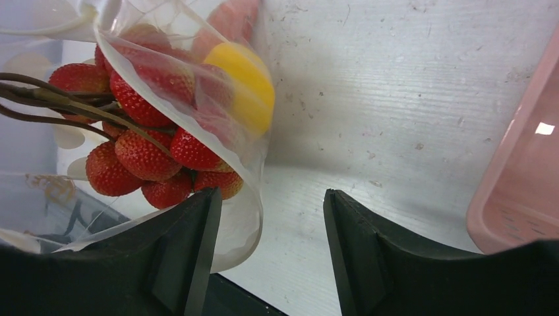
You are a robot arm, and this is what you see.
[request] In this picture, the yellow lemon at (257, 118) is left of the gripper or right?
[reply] left
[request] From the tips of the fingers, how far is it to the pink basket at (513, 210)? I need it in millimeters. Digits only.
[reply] 168
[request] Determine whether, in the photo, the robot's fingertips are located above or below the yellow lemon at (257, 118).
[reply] Below.
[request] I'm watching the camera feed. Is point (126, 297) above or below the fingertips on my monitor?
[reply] Below.
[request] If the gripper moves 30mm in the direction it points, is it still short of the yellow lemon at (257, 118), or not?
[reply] Yes.
